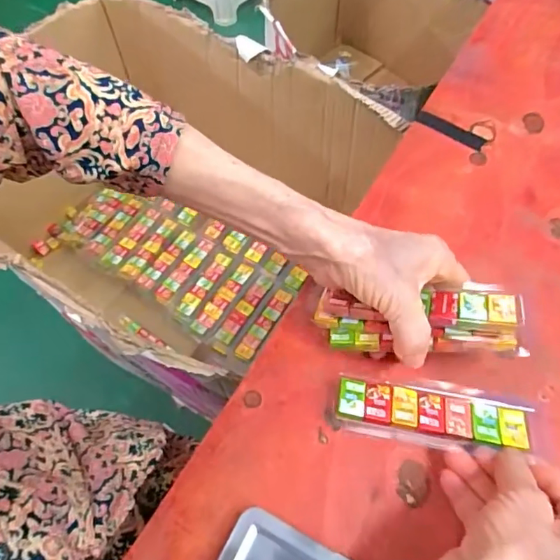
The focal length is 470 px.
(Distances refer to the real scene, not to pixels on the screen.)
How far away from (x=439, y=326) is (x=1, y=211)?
790mm

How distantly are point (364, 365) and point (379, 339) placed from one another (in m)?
0.025

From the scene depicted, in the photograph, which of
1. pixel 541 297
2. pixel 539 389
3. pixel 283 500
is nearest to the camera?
pixel 283 500

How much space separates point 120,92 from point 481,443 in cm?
30.2

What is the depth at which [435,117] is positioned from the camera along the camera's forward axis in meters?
0.456

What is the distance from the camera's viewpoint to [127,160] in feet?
0.928

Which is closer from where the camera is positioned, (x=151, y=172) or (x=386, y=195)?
(x=151, y=172)

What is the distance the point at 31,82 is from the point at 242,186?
0.130 meters

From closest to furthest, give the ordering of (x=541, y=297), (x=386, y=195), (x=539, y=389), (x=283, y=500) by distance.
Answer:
(x=283, y=500)
(x=539, y=389)
(x=541, y=297)
(x=386, y=195)

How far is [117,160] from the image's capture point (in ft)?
0.930

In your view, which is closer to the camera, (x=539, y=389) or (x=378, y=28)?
(x=539, y=389)

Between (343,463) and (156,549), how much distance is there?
124 millimetres

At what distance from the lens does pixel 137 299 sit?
76.4cm

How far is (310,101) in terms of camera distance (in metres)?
0.630

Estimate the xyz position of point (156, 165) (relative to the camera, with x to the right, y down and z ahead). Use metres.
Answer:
(-0.074, -0.069, 0.284)

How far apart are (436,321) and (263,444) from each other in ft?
0.449

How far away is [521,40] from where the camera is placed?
51.9 cm

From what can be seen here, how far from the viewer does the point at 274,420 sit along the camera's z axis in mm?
319

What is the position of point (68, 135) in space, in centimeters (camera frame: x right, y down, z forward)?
(-12.4, -8.5, 27.9)

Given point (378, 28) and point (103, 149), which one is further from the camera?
point (378, 28)

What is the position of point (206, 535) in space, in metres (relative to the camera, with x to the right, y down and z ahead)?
(-0.044, 0.153, 0.286)

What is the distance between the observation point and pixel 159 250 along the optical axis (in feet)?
2.558

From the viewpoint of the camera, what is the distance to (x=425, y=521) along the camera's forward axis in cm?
28.5
